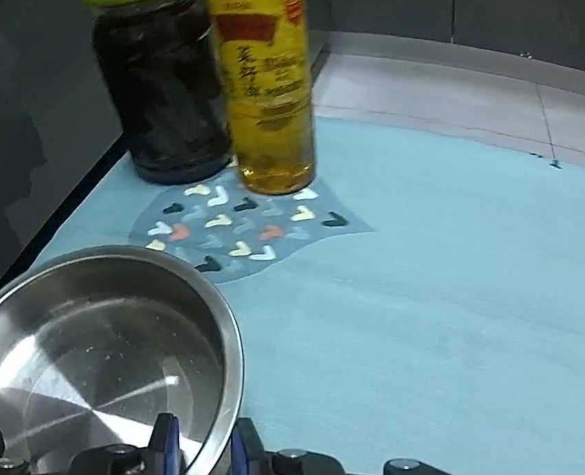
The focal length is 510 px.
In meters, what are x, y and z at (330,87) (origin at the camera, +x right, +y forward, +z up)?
(0.126, 1.518, 0.455)

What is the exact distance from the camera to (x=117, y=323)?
186 millimetres

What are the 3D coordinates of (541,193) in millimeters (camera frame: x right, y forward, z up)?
(179, 338, 35)

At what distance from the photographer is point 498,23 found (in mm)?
1410

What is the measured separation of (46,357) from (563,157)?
137.8cm

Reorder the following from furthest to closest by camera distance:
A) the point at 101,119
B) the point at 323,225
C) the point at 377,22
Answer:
the point at 377,22 → the point at 101,119 → the point at 323,225

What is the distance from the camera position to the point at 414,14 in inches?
58.45

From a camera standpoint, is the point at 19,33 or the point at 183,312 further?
the point at 19,33

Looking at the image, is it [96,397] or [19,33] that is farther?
[19,33]

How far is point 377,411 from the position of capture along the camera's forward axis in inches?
9.11

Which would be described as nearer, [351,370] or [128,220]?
[351,370]

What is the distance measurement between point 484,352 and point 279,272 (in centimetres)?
12.4

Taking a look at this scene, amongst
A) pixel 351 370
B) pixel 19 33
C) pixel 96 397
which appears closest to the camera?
pixel 96 397

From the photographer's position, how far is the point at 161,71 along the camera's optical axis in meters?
0.306

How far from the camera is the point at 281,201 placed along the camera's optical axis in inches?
13.55

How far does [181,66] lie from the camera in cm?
30.8

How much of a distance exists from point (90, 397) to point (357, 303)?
0.155 meters

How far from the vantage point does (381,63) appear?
63.46 inches

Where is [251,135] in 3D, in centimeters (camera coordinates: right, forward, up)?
(-2.5, 31.9, 6.4)

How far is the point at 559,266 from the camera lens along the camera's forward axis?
0.953ft

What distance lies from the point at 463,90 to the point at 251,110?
1.355 meters

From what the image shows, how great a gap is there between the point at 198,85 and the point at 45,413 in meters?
0.228

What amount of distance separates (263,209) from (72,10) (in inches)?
13.12
